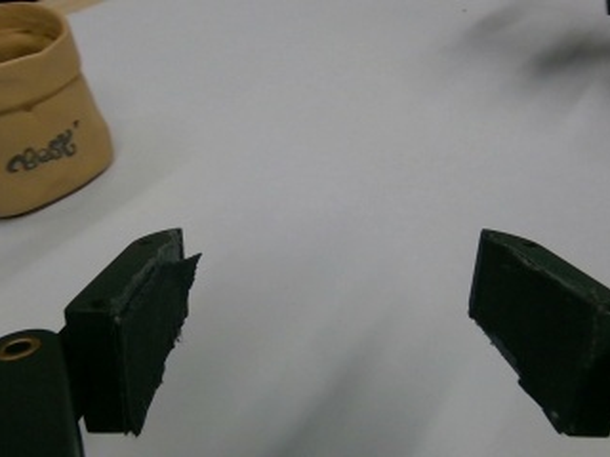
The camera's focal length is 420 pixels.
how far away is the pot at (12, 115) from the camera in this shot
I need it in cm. ~17.9 cm
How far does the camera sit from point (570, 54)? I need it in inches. ~14.3 in
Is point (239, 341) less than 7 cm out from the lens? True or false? False
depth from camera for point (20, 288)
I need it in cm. ~18.8 cm
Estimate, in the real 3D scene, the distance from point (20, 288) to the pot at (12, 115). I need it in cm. ~7.9 cm
